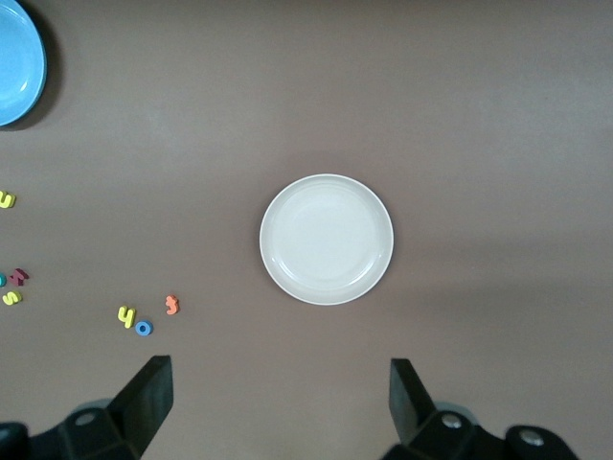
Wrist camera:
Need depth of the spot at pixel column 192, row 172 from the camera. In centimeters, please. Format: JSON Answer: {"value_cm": 57.0}
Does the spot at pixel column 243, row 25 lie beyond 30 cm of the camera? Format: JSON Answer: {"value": true}
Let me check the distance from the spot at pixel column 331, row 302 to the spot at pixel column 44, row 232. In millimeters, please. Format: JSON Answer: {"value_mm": 480}
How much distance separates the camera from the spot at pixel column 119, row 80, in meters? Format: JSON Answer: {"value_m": 0.554}
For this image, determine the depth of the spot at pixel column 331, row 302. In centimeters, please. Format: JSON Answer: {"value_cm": 57.3}
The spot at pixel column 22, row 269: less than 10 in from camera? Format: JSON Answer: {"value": false}
